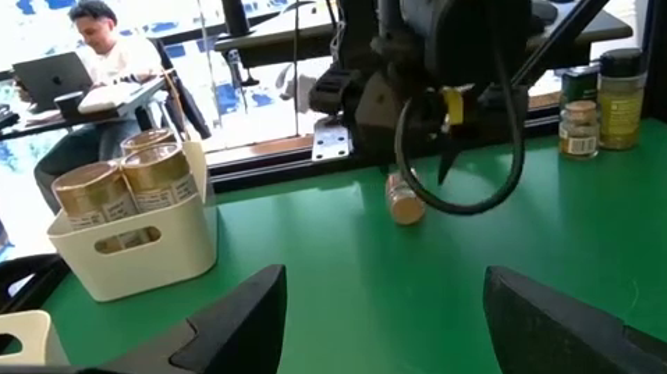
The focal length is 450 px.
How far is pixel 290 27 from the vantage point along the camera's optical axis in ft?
3.07

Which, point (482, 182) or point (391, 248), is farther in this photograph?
point (482, 182)

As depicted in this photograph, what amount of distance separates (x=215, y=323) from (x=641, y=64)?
0.56m

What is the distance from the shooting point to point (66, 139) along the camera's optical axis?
2250 mm

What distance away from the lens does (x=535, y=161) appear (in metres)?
0.52

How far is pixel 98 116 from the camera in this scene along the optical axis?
178.3 cm

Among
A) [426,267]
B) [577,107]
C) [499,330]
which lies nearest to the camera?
[499,330]

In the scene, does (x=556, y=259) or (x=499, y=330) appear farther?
(x=556, y=259)

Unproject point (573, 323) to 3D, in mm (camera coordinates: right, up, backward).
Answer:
(39, -22, -72)

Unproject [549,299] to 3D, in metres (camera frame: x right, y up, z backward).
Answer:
(0.040, -0.021, -0.083)

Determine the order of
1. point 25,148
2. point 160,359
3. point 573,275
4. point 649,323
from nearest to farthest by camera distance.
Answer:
point 160,359, point 649,323, point 573,275, point 25,148

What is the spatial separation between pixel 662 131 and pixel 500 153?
18.6 cm

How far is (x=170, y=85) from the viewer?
2.46 metres

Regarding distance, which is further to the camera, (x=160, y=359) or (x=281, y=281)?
(x=281, y=281)

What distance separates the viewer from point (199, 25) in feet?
9.81

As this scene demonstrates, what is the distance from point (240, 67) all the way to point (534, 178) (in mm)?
749

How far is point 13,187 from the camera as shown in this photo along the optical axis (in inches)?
111.15

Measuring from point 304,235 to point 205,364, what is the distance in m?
0.41

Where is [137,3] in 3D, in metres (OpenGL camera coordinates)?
(-1.268, 1.184, -2.941)

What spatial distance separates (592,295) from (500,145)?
0.957ft

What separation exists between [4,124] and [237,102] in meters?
1.46

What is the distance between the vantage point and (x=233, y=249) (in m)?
0.47

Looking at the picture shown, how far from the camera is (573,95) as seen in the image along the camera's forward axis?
53.0 cm
